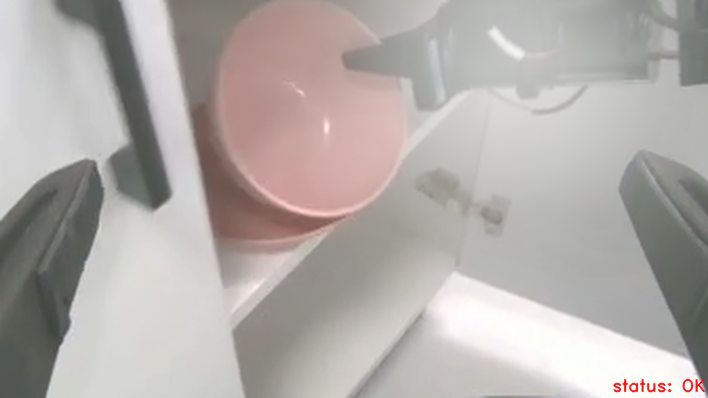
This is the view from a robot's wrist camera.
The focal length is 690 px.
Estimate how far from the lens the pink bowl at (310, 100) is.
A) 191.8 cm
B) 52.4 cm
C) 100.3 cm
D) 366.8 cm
B

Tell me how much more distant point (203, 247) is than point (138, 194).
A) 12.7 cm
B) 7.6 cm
B

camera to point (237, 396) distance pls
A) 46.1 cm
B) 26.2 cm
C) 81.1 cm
A

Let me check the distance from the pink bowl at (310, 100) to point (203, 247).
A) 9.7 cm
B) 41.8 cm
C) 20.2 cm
C

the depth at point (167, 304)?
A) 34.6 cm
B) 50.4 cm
A

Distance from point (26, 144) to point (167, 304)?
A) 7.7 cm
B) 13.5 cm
B

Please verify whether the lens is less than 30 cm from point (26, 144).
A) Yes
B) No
A

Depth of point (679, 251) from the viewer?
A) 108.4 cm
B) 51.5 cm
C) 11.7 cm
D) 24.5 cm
C

